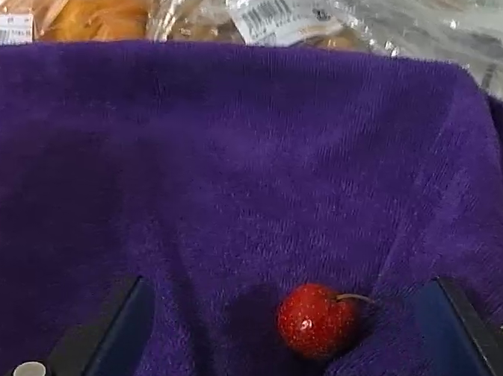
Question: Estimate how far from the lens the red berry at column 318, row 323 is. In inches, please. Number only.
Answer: 5

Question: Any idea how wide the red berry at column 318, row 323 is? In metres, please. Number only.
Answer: 0.02

